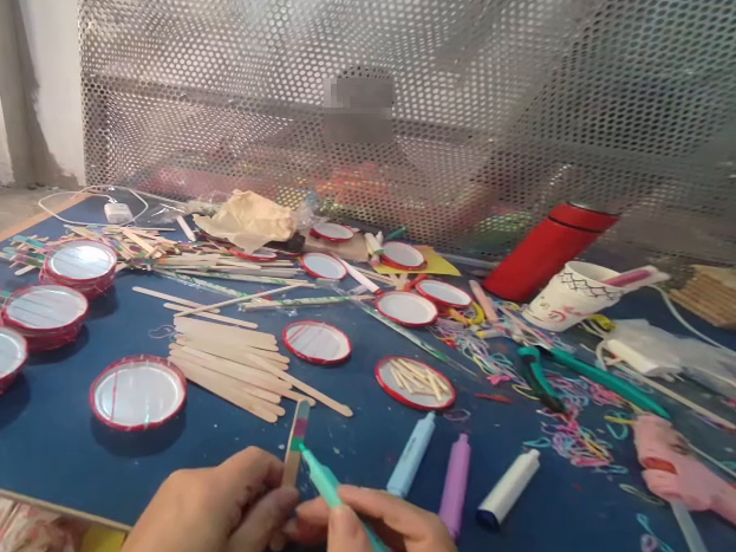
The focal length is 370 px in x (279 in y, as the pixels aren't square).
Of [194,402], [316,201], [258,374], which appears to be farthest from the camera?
[316,201]

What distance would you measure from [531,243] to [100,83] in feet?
2.380

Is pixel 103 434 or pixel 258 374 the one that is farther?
pixel 258 374

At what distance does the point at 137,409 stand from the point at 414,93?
13.365ft

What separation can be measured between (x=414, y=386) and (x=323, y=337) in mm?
102

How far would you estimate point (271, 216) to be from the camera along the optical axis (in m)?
0.562

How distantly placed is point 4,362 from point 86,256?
16.3cm

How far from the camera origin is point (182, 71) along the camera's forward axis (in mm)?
4758

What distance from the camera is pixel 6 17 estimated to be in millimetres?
1217

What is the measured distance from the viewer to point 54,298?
0.922ft

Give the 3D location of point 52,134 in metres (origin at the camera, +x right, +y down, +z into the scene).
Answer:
(-1.825, -1.146, 1.688)

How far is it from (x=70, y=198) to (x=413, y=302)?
2.055 feet

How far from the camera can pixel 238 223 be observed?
57.6cm

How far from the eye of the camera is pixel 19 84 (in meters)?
1.440

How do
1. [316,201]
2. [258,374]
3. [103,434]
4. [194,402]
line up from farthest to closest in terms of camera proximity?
[316,201], [258,374], [194,402], [103,434]

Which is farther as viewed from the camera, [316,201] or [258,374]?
[316,201]

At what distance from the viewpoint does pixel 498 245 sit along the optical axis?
0.858 metres

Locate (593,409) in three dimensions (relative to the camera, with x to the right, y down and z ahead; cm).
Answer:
(20.3, 17.3, 51.2)

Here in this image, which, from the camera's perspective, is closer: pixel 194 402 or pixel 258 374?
pixel 194 402

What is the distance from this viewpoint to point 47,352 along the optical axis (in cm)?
27.0

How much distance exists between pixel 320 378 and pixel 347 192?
48.2cm

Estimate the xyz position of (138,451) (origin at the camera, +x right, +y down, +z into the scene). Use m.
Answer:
(-0.159, 0.171, 0.244)

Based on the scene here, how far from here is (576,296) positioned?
0.612 m
